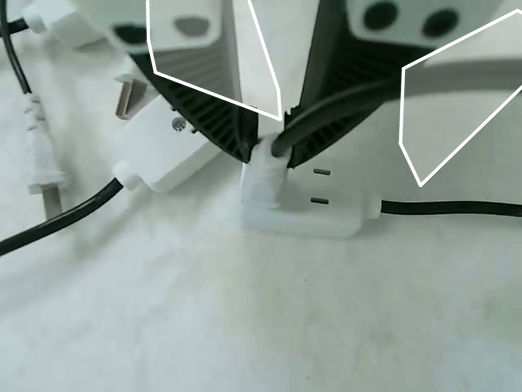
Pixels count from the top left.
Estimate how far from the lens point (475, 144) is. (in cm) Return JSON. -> {"answer_cm": 17.5}
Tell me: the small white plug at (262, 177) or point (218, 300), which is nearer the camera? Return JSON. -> {"answer": "small white plug at (262, 177)"}
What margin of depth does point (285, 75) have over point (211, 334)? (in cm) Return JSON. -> {"answer_cm": 2.7}
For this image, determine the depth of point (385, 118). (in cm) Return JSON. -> {"answer_cm": 18.0}
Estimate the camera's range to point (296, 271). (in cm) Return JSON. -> {"answer_cm": 16.4}
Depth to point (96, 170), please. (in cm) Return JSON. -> {"answer_cm": 17.8}
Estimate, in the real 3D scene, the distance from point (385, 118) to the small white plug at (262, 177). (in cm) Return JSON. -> {"answer_cm": 8.1}
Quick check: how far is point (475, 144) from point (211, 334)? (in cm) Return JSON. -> {"answer_cm": 15.0}
